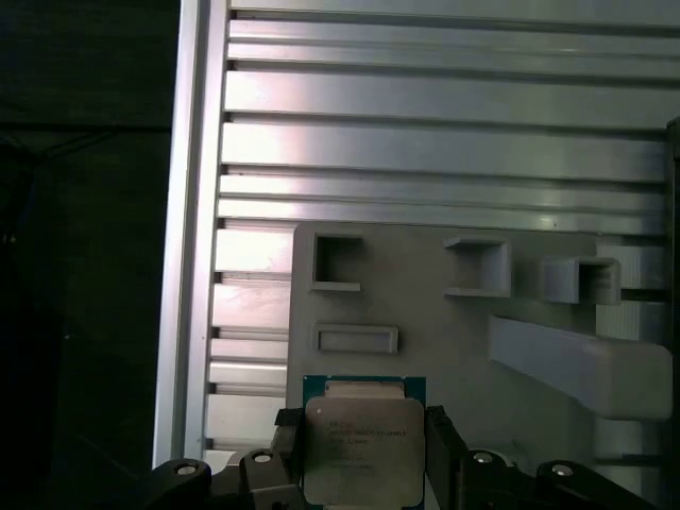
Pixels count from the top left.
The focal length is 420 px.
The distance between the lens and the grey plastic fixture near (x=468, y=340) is 298mm.
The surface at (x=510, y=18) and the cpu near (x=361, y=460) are 329mm apart.
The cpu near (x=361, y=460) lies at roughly 148mm from the camera.
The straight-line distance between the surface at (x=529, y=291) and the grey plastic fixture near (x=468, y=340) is 57mm.
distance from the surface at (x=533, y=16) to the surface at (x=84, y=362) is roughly 1268mm
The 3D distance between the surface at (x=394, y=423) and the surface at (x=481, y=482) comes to 51mm.
